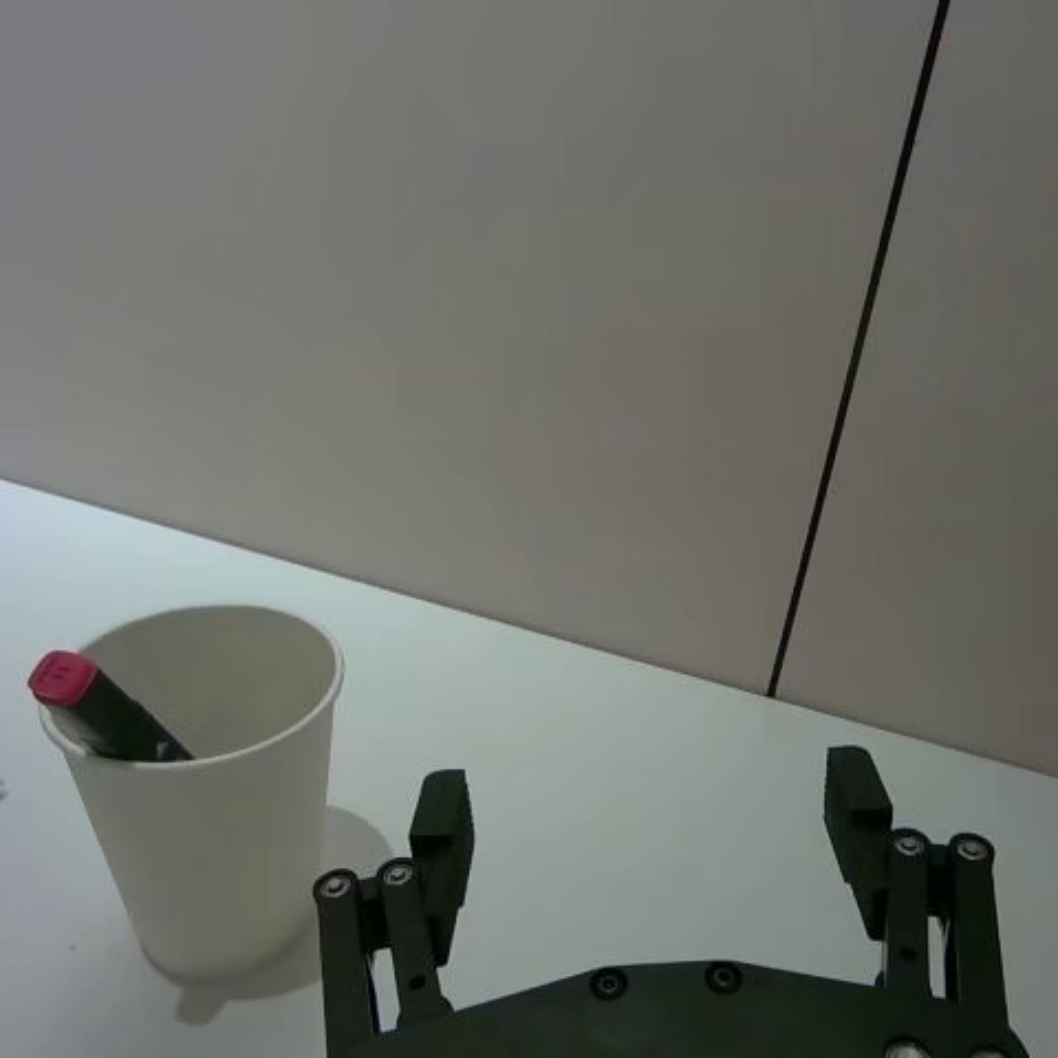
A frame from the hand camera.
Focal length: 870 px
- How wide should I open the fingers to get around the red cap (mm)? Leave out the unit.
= 17
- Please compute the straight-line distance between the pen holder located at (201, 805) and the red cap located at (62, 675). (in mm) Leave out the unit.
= 72
